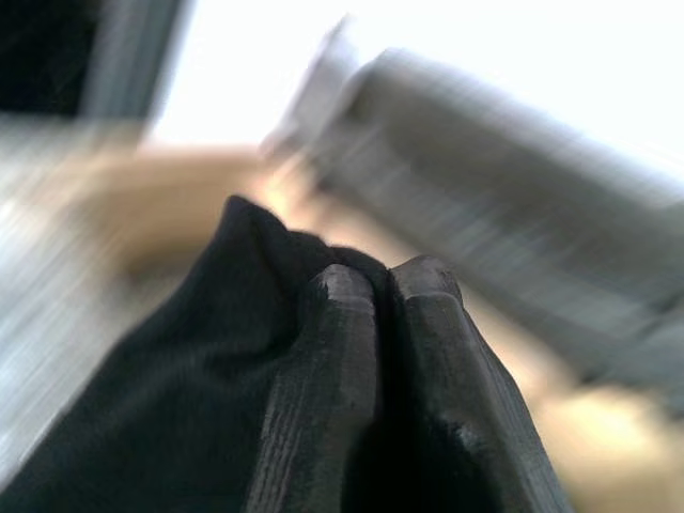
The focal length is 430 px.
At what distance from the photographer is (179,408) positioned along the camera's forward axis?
0.09 meters

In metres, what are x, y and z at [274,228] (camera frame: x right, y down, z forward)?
(-0.017, -0.006, 0.109)

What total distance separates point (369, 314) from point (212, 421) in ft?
0.13

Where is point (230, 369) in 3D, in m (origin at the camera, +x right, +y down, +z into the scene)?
(-0.023, 0.025, 0.091)

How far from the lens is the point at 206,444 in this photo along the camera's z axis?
0.08 metres

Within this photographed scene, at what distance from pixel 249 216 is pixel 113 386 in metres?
0.05

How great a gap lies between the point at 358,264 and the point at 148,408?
0.171 feet

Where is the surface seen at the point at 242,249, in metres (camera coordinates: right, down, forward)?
(-0.024, 0.000, 0.105)

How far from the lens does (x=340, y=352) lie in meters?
0.06

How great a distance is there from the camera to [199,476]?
0.261ft

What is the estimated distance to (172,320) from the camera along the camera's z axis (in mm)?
100

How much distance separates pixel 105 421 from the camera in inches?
3.33

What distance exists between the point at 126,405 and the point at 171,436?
0.039 ft

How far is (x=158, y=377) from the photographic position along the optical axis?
9.0 centimetres

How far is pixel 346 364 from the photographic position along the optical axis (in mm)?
60

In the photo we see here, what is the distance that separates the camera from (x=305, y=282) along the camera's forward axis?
0.10 m

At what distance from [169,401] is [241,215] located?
0.05m
